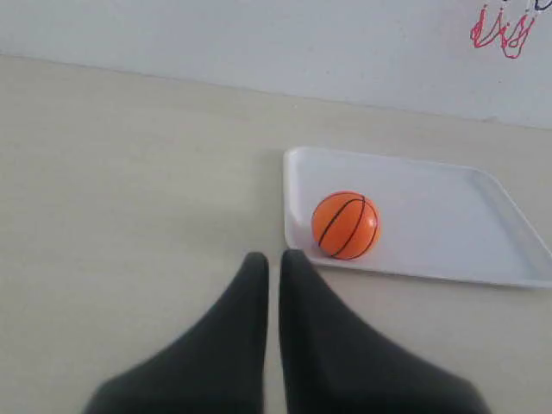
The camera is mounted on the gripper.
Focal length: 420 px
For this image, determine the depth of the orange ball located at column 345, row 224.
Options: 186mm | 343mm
343mm
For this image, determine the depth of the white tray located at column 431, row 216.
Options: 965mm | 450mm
450mm
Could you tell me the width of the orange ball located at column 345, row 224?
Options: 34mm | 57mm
57mm
